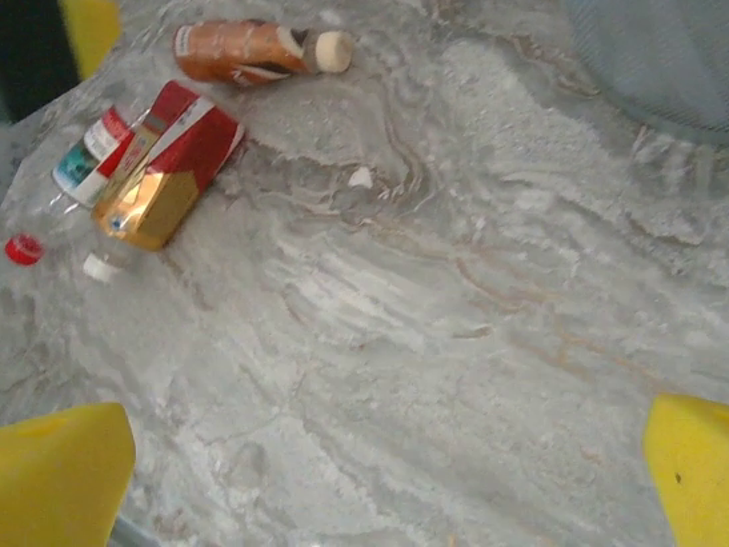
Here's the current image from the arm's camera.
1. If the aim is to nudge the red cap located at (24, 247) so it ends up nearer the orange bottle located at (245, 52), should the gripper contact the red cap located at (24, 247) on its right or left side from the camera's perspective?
left
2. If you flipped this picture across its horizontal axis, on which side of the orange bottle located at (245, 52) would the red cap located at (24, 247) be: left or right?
left
